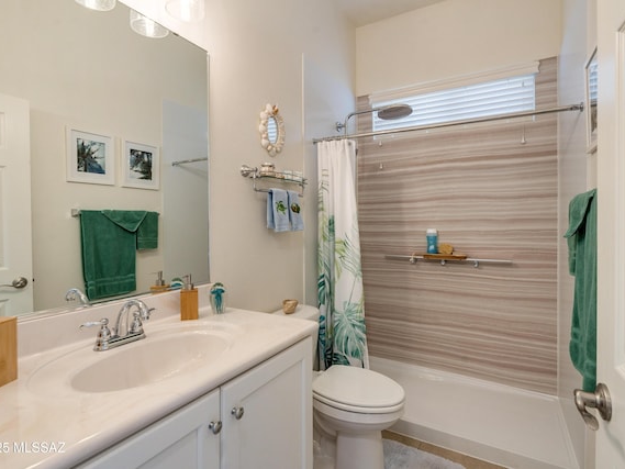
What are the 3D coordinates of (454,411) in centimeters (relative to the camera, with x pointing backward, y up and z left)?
(-208, -117, -94)

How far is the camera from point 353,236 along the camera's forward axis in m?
2.09

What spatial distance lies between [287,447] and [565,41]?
2.68 meters

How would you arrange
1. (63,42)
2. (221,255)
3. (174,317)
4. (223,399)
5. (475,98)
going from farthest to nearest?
(475,98)
(221,255)
(174,317)
(63,42)
(223,399)

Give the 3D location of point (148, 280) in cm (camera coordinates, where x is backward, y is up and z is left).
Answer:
(-127, -18, 65)

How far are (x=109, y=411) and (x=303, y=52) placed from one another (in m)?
2.19

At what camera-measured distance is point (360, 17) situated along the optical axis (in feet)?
8.80

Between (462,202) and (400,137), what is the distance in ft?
2.46

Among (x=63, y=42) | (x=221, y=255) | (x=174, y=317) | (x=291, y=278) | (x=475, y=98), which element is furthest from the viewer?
(x=475, y=98)

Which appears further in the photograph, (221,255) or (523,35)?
(523,35)

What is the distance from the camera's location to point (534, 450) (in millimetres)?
1677

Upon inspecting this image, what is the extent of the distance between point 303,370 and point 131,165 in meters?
1.01

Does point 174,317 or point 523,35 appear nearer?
point 174,317

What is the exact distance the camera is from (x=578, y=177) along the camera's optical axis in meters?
1.57

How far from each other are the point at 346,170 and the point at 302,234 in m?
0.52

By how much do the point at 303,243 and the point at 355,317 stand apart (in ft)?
1.95

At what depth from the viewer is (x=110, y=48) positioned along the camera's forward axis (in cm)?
116

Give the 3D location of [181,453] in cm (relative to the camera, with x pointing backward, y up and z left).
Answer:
(-73, -50, 30)

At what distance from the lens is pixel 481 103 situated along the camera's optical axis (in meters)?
2.42

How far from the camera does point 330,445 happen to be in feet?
5.71

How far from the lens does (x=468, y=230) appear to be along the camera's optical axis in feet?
7.92

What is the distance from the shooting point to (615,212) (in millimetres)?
576

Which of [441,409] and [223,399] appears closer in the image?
[223,399]
